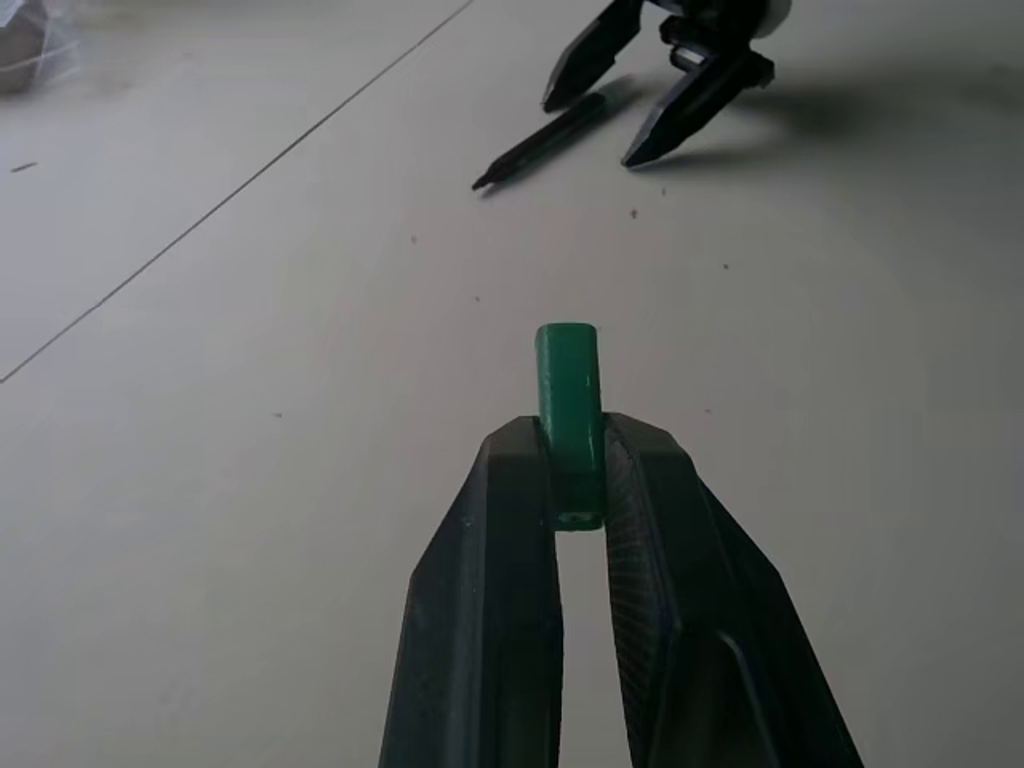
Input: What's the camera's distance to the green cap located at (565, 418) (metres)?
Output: 0.097 metres
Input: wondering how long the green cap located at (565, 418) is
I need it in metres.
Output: 0.033 metres
